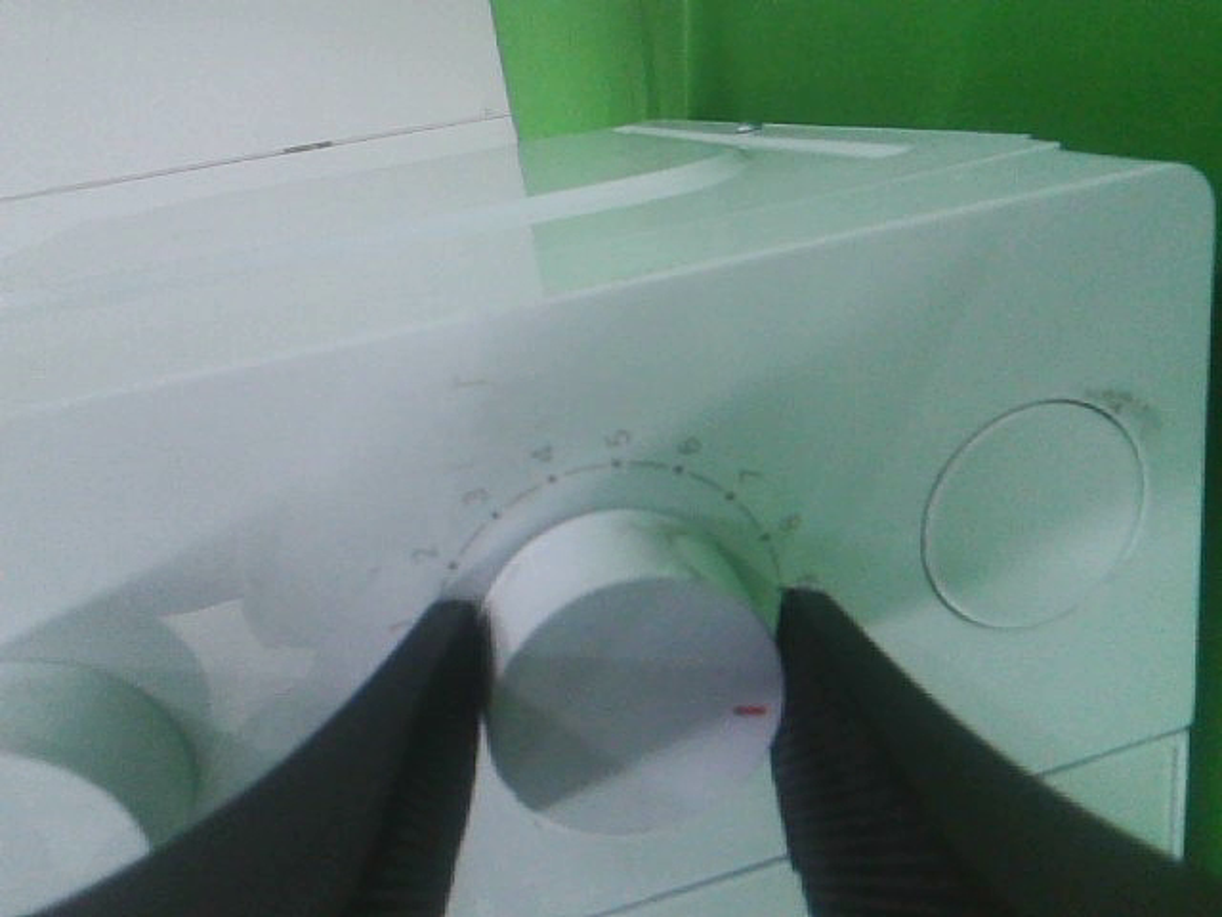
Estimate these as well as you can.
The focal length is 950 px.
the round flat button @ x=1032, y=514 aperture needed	3 cm
